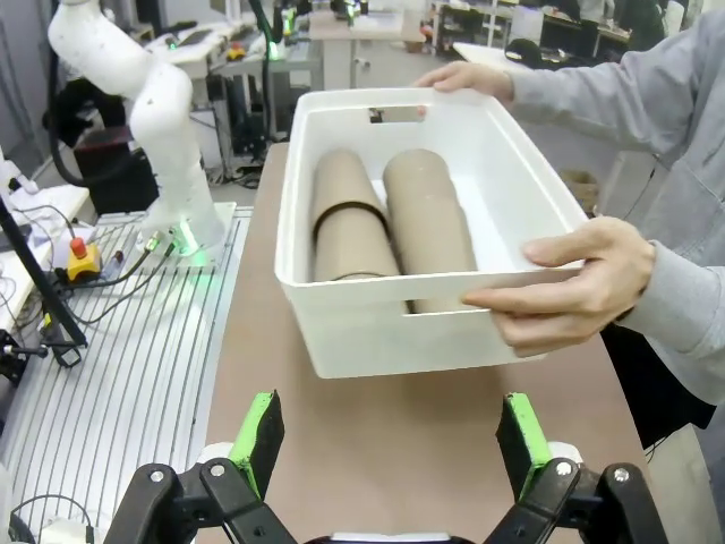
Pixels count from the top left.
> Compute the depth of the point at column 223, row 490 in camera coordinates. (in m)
0.088 m
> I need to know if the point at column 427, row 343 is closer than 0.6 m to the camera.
Yes
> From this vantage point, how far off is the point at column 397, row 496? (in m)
0.430 m
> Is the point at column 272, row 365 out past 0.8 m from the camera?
No
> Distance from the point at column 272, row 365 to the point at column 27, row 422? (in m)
0.556 m
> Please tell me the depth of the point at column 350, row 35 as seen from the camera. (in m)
1.773 m
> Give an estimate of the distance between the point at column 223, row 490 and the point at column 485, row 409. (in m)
0.479 m
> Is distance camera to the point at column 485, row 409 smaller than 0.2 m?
No
